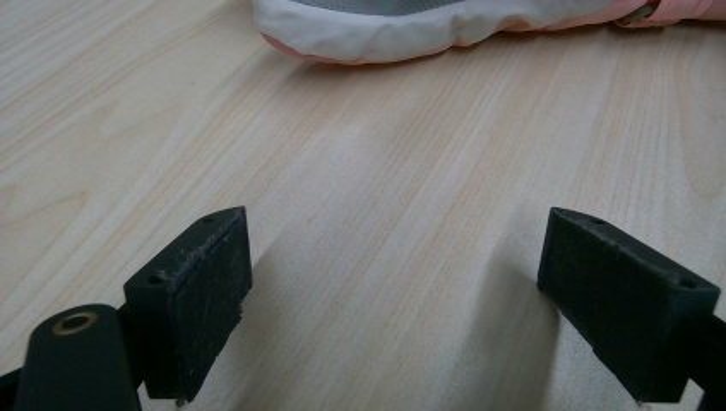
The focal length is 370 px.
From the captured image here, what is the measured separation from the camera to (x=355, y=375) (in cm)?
9.3

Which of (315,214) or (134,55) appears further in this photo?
(134,55)

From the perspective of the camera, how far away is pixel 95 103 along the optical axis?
0.134 meters

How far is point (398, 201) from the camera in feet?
0.381

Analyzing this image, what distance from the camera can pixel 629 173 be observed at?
0.121 m

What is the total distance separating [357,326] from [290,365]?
0.020m

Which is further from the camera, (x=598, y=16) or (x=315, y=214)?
(x=598, y=16)

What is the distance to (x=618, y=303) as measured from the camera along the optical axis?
6.6cm

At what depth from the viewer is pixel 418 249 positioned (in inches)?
4.28

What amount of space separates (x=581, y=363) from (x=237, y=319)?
8.6cm

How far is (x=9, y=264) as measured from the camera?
10.6cm

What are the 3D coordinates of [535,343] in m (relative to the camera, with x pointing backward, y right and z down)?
(-0.097, 0.045, 0.036)

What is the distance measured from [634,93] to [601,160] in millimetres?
37

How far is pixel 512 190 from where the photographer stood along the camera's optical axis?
4.65 inches

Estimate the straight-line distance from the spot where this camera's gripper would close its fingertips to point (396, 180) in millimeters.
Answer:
17

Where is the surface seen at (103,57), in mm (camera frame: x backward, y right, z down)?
(-146, -103, -59)

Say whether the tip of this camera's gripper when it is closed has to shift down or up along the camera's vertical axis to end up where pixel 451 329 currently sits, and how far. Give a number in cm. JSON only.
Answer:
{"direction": "down", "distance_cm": 2.5}

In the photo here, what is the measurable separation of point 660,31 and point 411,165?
0.127 metres

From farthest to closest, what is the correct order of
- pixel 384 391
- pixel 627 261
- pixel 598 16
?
pixel 598 16 → pixel 384 391 → pixel 627 261

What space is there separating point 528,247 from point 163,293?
0.095m

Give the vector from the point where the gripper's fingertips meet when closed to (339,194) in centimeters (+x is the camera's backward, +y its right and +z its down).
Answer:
(-0.4, -1.7, -1.1)

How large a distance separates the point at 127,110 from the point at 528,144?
0.465 feet

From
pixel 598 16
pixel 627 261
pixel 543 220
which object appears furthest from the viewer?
pixel 598 16

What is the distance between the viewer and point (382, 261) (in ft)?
0.351

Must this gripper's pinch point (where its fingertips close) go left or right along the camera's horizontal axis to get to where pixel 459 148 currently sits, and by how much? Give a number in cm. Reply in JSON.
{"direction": "right", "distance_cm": 2.3}

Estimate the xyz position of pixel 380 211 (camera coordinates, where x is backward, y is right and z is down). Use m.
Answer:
(-0.114, 0.005, 0.002)
